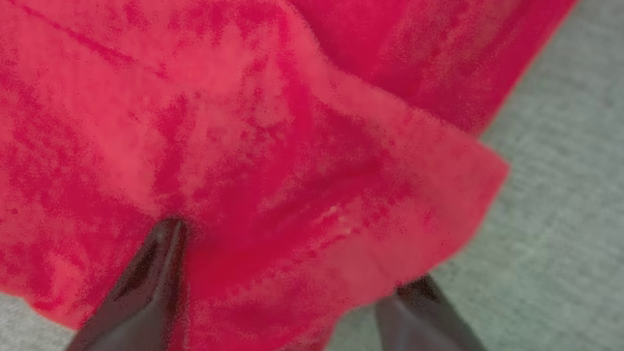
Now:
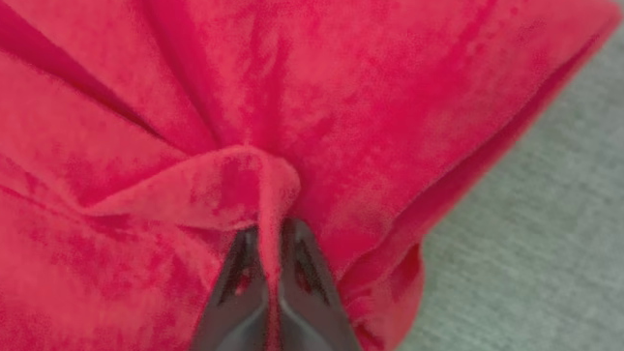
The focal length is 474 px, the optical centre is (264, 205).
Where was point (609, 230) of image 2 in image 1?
out of view
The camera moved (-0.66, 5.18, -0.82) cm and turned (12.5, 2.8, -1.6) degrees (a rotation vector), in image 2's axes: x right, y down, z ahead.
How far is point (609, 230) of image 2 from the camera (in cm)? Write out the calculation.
Same point in image 1: out of view, so can't triangulate
Depth by eye ≈ 9.6 cm
